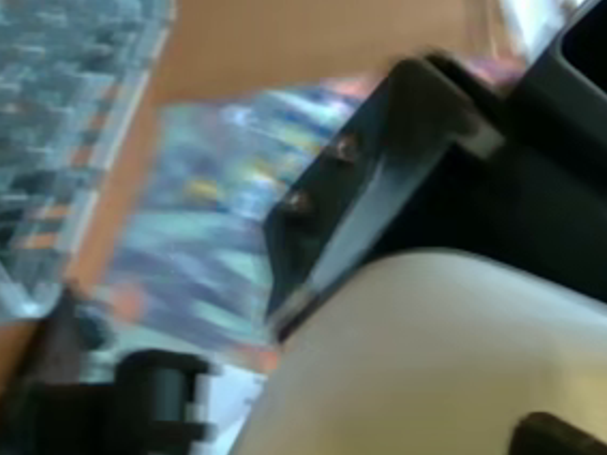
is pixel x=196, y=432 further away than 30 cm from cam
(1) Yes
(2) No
1
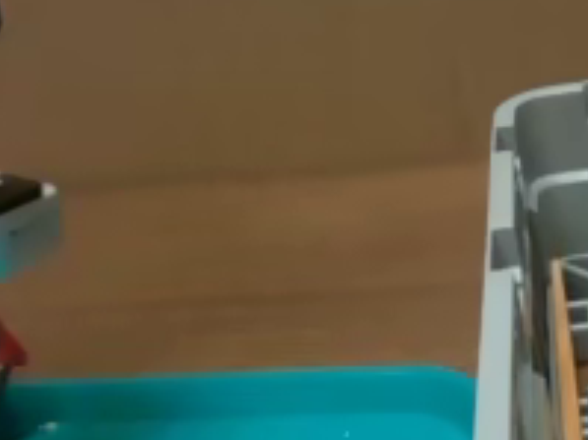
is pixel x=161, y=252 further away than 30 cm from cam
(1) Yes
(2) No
1
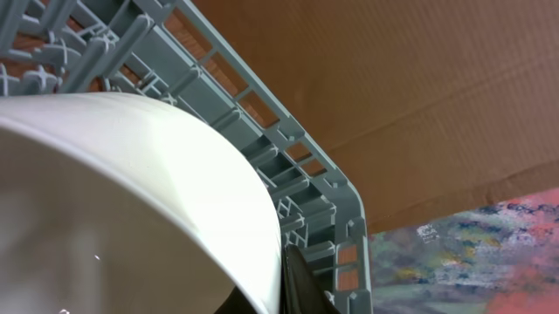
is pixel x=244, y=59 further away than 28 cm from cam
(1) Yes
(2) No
1
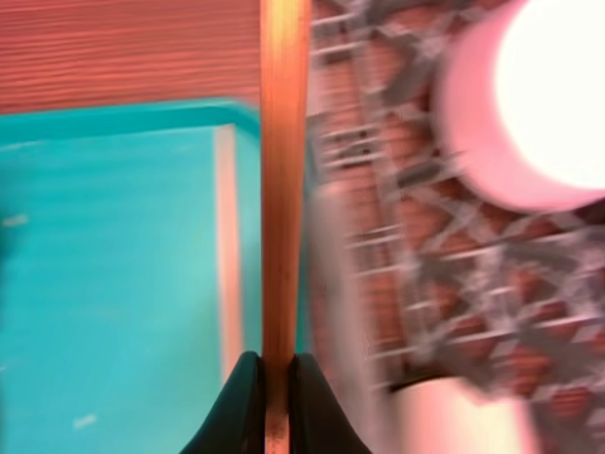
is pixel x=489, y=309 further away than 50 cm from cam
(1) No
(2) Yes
1
